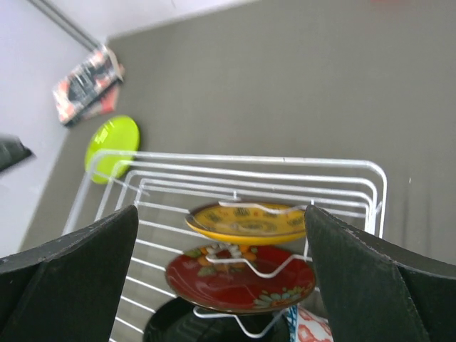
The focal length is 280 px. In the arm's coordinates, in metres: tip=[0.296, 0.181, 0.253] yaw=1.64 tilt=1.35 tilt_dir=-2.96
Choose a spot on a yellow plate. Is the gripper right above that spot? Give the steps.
Yellow plate: at (251, 226)
Where the gripper would land: (304, 261)
Error right in the picture ≈ -0.048 m
Error up in the picture ≈ 0.037 m
Picture right, in the arm's axes = (cos(yaw), sin(yaw)) = (cos(1.64), sin(1.64)) = (-0.069, 0.998)
Picture up, in the arm's axes = (-sin(yaw), cos(yaw)) = (-0.998, -0.069)
Move = error right × picture right + error up × picture up = -0.048 × (-0.069, 0.998) + 0.037 × (-0.998, -0.069) = (-0.034, -0.050) m
New position = tip + move = (0.296, 0.181) + (-0.034, -0.050) = (0.262, 0.131) m
Distance to move = √((-0.034)² + (-0.050)²) = 0.060 m
Lined up (within 0.02 m)? 0.060 ≥ 0.02, so no
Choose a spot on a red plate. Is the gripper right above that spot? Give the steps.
Red plate: at (224, 288)
Where the gripper would land: (304, 261)
Error right in the picture ≈ -0.063 m
Error up in the picture ≈ -0.030 m
Picture right, in the arm's axes = (cos(yaw), sin(yaw)) = (cos(1.64), sin(1.64)) = (-0.069, 0.998)
Picture up, in the arm's axes = (-sin(yaw), cos(yaw)) = (-0.998, -0.069)
Move = error right × picture right + error up × picture up = -0.063 × (-0.069, 0.998) + (-0.030) × (-0.998, -0.069) = (0.034, -0.061) m
New position = tip + move = (0.296, 0.181) + (0.034, -0.061) = (0.330, 0.120) m
Distance to move = √(0.034² + (-0.061)²) = 0.070 m
Lined up (within 0.02 m)? 0.070 ≥ 0.02, so no
